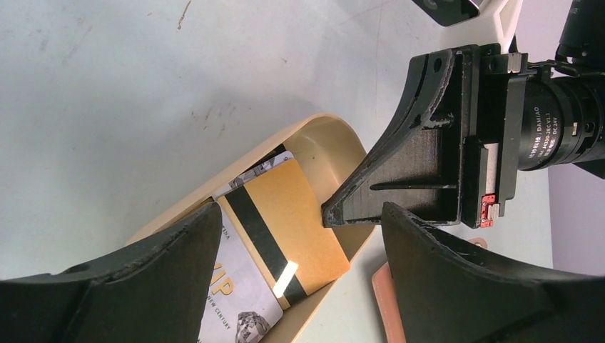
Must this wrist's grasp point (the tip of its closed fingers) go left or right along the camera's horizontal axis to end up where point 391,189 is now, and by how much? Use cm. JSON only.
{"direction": "right", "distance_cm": 5.3}

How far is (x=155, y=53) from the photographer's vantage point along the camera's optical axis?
0.627 feet

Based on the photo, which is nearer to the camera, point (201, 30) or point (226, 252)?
point (226, 252)

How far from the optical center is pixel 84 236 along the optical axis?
0.517ft

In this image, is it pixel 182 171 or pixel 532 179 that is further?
pixel 532 179

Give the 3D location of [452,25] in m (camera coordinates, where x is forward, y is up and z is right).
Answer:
(0.190, 0.092, 0.093)

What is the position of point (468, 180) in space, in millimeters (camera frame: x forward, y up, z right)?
(172, -4, 93)

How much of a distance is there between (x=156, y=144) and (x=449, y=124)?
0.562 ft

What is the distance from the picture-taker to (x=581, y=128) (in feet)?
0.56

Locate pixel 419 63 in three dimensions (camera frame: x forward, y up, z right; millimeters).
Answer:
(187, 67, 71)

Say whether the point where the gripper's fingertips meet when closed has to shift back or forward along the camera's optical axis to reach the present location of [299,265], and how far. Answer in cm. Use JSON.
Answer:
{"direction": "forward", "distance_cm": 4.6}

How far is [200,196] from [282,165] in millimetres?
52

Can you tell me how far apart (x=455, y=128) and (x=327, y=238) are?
0.10 meters

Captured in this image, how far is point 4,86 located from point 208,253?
0.421 ft

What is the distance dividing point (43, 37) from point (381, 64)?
11.79 inches

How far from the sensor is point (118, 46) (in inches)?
7.02

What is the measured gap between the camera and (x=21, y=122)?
5.79 inches

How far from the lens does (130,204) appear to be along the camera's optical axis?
0.17 meters

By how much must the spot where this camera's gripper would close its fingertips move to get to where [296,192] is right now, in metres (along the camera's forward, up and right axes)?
(0.044, 0.005, -0.003)

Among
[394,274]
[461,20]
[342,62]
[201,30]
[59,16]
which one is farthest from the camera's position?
[342,62]

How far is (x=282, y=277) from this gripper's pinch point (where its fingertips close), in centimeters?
6.6

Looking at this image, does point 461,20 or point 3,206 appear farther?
point 461,20

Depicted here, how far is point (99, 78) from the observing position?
170mm

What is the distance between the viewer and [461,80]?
0.16 meters

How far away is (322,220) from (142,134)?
120 mm

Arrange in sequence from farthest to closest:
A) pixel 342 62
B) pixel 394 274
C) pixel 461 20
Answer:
1. pixel 342 62
2. pixel 461 20
3. pixel 394 274

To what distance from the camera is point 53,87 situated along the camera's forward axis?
157mm
